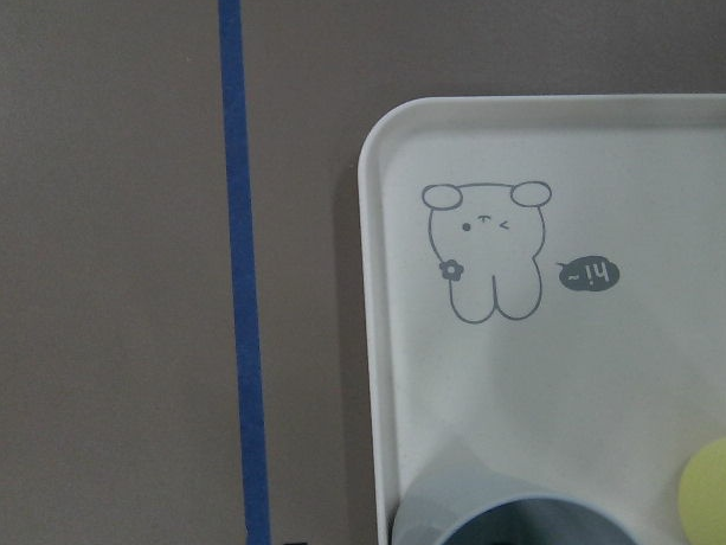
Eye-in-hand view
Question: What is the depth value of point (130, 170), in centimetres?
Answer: 23.7 centimeters.

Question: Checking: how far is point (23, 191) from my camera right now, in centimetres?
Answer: 23.2 centimeters.

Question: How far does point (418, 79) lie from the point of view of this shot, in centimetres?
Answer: 25.6 centimeters.

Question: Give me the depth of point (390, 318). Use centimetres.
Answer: 23.8 centimeters.

